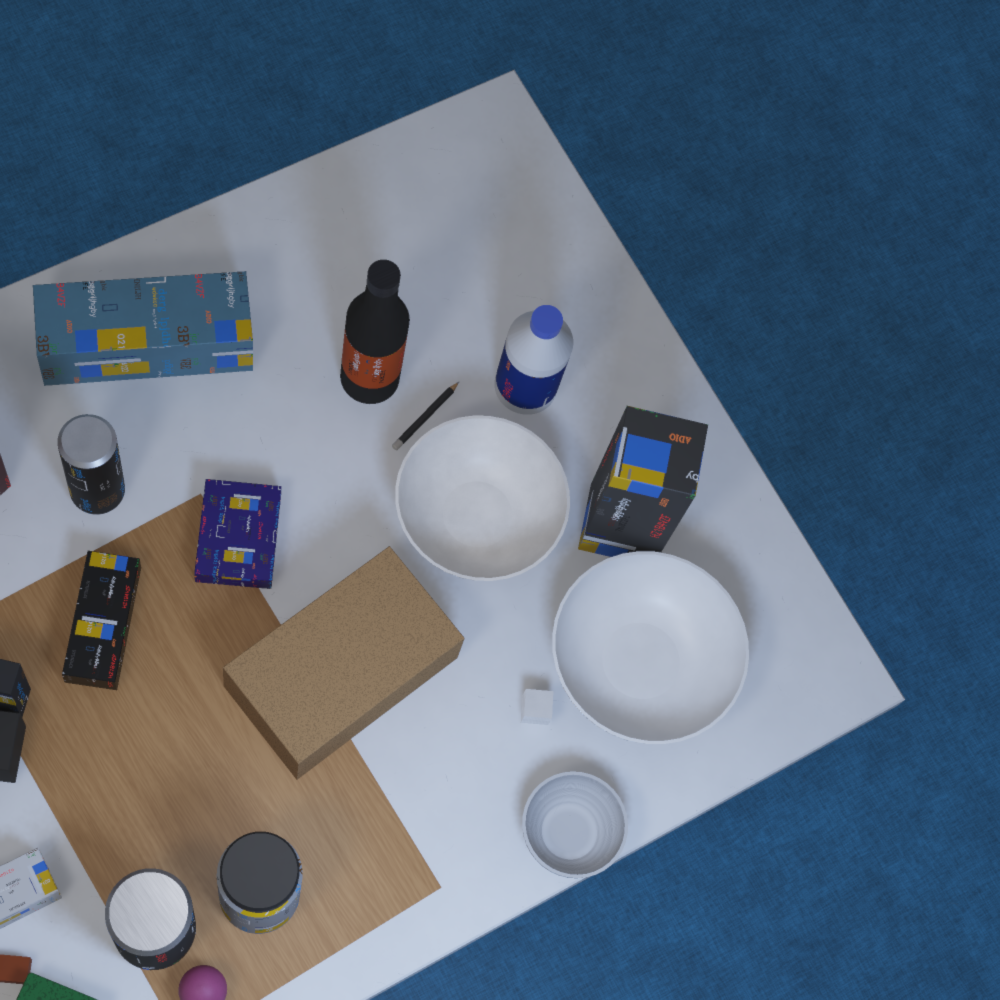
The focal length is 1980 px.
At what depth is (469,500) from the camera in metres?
1.955

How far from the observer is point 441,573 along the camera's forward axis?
1.930 m

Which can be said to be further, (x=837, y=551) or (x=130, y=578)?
(x=837, y=551)

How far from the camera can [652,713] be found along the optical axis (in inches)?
74.77

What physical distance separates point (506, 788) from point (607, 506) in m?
0.284

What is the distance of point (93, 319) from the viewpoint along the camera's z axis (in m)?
1.898

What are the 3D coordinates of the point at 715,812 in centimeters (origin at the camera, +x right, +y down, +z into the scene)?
(30.4, 44.0, 278.9)

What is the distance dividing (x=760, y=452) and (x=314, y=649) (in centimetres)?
131.7

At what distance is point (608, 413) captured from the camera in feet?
6.590

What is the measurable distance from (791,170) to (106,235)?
3.547 feet

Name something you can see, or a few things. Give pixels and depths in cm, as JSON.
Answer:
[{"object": "ball", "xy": [202, 984], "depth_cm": 173.0}, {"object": "bowl", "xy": [650, 647], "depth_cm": 192.5}]

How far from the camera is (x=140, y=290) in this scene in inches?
75.35

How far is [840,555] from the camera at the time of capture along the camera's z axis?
294.4 centimetres

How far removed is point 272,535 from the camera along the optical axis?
6.212ft

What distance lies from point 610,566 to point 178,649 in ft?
1.375

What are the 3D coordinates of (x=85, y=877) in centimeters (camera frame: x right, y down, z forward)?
(-37.5, 34.2, 179.2)

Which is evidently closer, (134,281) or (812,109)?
(134,281)
